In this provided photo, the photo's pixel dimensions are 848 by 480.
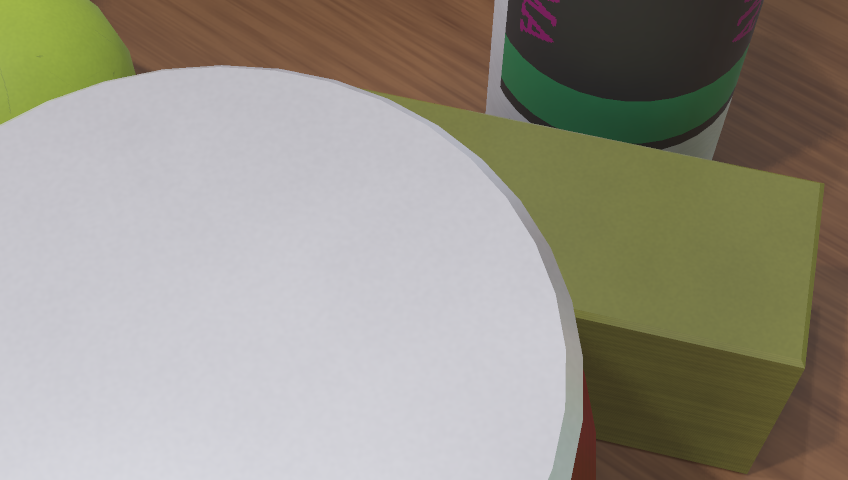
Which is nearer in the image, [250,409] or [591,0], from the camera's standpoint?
[250,409]

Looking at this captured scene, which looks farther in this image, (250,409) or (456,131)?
(456,131)

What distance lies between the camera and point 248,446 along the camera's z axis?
129 mm

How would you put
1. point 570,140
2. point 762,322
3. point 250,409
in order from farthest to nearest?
point 570,140, point 762,322, point 250,409

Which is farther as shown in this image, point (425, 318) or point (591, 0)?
point (591, 0)

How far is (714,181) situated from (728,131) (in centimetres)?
7.0

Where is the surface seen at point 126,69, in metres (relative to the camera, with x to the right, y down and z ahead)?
(-0.061, -0.035, 0.270)

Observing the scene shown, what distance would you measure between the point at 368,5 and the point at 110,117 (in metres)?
0.186

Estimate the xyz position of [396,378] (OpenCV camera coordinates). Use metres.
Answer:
(-0.003, 0.014, 0.133)

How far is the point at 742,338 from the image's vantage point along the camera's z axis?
0.226 meters

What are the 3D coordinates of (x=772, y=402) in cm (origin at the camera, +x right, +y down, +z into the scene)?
(6.3, 2.9, 23.6)

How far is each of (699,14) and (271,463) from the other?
140 mm

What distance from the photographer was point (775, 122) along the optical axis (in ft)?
1.022

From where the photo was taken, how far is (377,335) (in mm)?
136

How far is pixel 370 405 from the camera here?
132 mm

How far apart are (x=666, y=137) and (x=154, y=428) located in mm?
161

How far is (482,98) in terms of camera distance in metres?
0.315

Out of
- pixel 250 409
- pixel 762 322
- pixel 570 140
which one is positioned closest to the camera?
pixel 250 409

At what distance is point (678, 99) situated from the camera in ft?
0.841

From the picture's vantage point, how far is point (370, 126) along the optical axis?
0.151 m

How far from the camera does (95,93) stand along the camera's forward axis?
15.3 cm

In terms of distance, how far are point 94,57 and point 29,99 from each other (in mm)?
17
